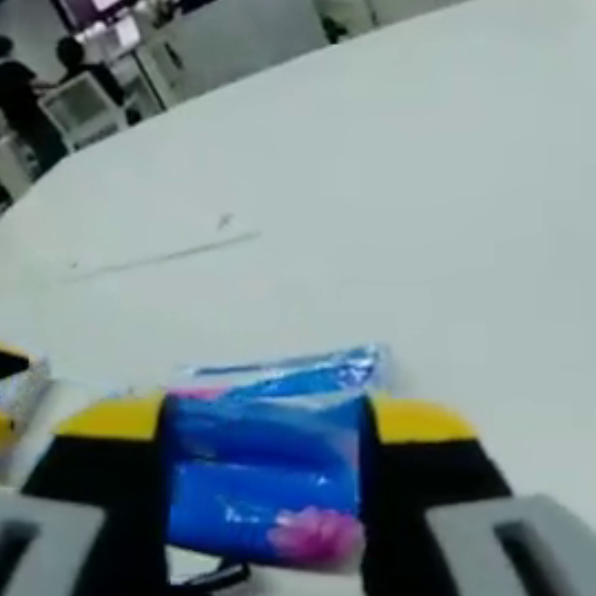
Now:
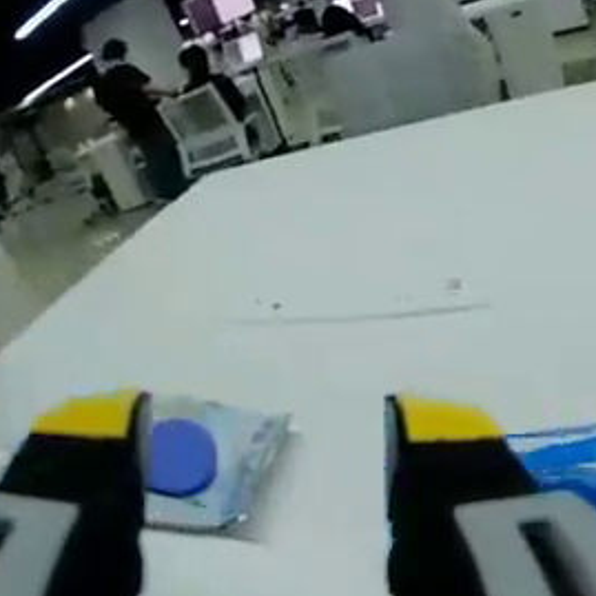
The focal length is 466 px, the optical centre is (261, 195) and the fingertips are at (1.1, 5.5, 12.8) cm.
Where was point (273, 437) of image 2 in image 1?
[26, 383]
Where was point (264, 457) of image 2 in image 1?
[16, 402]
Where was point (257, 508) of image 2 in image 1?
[14, 453]
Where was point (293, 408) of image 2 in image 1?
[53, 356]
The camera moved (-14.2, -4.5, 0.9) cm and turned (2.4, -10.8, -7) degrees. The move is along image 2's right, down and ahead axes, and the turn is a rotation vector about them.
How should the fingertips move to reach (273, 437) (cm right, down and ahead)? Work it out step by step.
Same point in image 1: (26, 383)
Lens distortion: too large to triangulate
Estimated depth ≈ 30.9 cm
Right of the camera ≈ 0.9 cm
Down from the camera ≈ 17.8 cm
From the fingertips = (right, down, depth) − fingertips = (0.9, 17.8, 30.9) − (1.1, 5.5, 12.8) = (-0.2, 12.3, 18.1) cm
Would the fingertips close on that exact spot? no
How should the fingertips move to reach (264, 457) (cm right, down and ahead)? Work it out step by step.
Same point in image 1: (16, 402)
Lens distortion: too large to triangulate
Estimated depth ≈ 29.3 cm
Right of the camera ≈ 0.2 cm
Down from the camera ≈ 18.6 cm
From the fingertips = (right, down, depth) − fingertips = (0.2, 18.6, 29.3) − (1.1, 5.5, 12.8) = (-0.9, 13.1, 16.5) cm
Would the fingertips close on that exact spot? no
